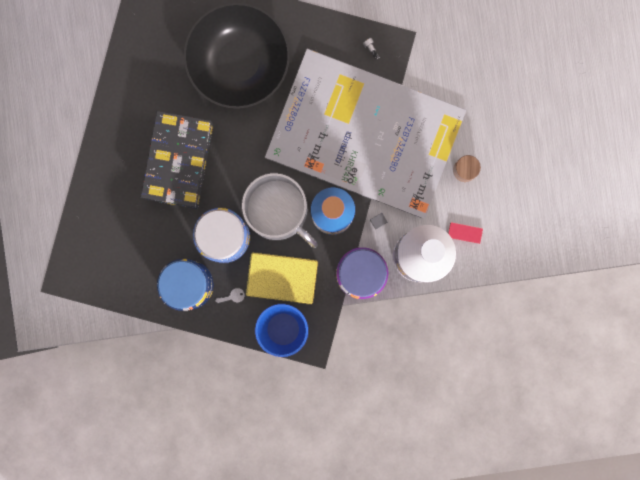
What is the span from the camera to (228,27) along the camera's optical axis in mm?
2296

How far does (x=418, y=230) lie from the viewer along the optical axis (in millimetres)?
2102

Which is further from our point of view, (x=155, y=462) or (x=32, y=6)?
(x=155, y=462)

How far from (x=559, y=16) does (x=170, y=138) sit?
1.948 feet

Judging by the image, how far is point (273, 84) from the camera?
2.274 m

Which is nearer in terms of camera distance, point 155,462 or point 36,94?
point 36,94

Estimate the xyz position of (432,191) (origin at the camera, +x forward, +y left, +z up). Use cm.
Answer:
(228.4, -16.2, 7.0)

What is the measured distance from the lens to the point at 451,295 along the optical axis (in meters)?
2.941

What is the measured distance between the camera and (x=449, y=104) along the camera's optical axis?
2.288 meters

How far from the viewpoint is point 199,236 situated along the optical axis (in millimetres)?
2183

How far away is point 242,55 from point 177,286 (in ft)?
1.194

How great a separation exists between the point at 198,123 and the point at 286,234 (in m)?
0.208

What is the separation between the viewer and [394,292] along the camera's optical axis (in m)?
2.298

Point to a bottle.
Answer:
(424,254)

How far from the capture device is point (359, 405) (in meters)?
2.936

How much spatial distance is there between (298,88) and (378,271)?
31.9cm

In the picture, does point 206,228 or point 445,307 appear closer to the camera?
point 206,228

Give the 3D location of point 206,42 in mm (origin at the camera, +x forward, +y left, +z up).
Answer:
(2293, 164, 286)
